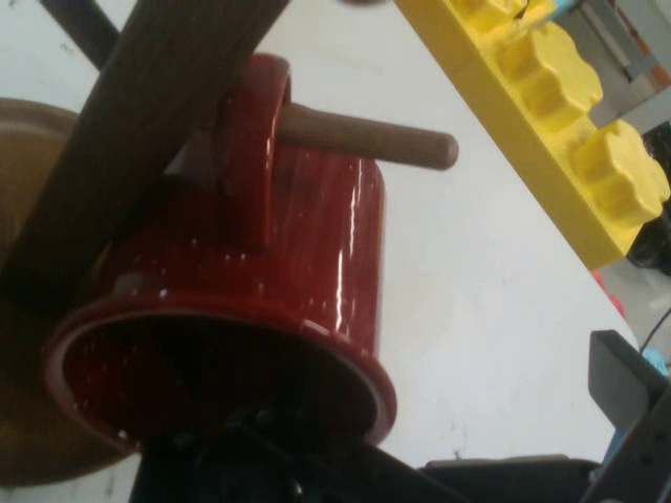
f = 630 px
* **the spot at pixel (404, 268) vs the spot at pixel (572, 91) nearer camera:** the spot at pixel (404, 268)
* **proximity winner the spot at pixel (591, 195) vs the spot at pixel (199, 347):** the spot at pixel (199, 347)
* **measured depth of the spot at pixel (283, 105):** 157 millimeters
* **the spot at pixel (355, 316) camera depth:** 167 millimeters
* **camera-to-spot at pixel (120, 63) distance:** 137 millimeters
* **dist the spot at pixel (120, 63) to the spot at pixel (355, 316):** 83 millimeters
